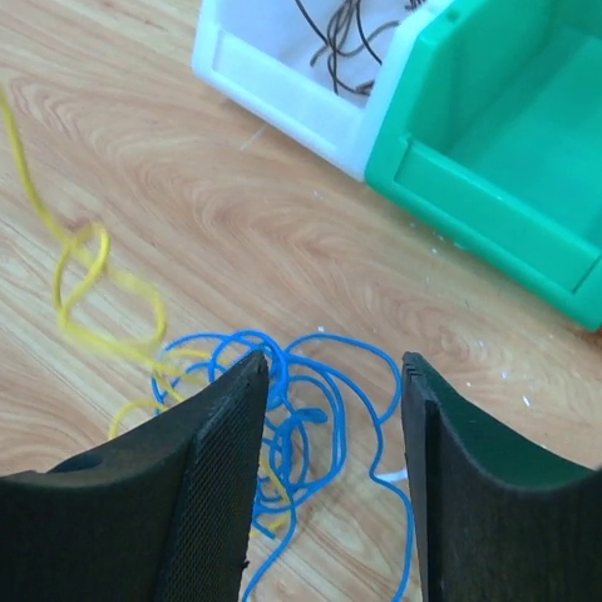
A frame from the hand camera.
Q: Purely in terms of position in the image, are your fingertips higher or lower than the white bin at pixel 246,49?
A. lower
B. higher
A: A
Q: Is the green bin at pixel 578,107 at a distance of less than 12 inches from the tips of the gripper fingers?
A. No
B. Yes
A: B
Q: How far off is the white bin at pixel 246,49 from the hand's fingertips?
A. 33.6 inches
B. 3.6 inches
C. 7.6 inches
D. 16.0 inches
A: C
